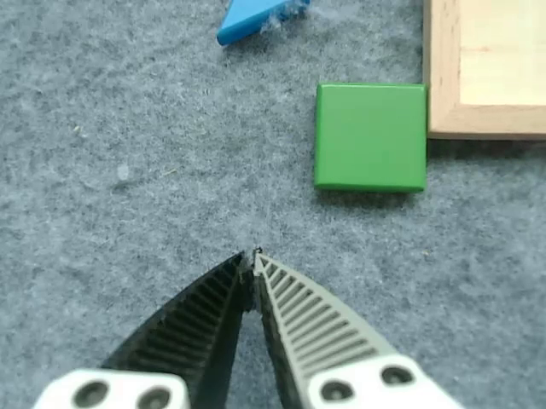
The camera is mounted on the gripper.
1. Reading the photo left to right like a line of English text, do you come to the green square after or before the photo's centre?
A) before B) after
B
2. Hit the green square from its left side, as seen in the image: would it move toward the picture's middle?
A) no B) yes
A
